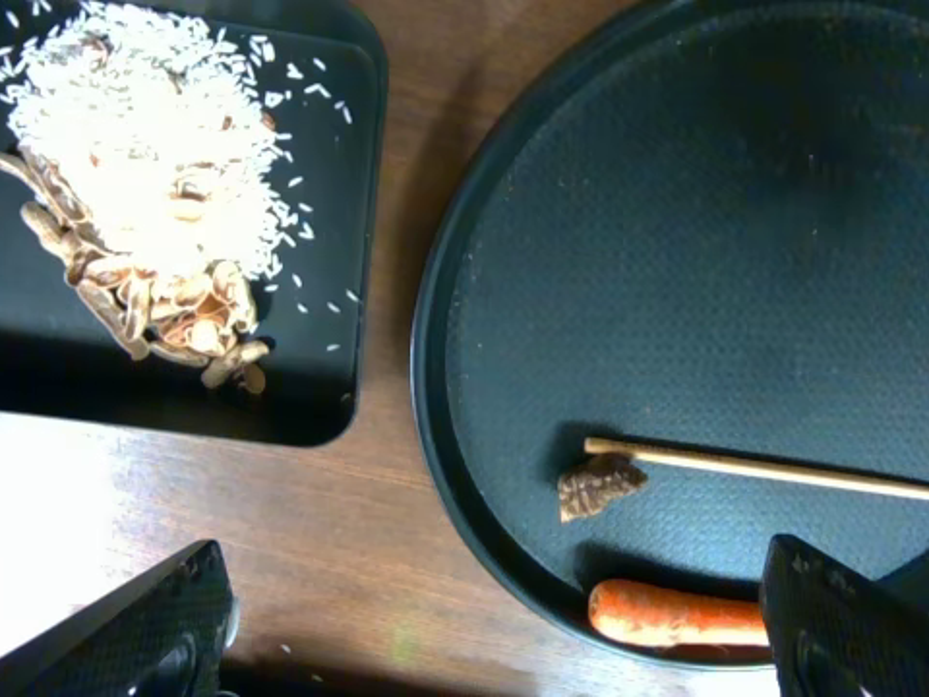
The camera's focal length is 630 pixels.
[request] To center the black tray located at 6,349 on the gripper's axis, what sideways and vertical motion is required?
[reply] left: 24.4 centimeters, down: 6.3 centimeters
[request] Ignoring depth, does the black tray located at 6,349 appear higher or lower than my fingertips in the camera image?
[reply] higher
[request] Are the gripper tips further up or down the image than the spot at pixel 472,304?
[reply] down
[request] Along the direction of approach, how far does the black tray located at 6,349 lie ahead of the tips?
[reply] roughly 20.5 centimeters
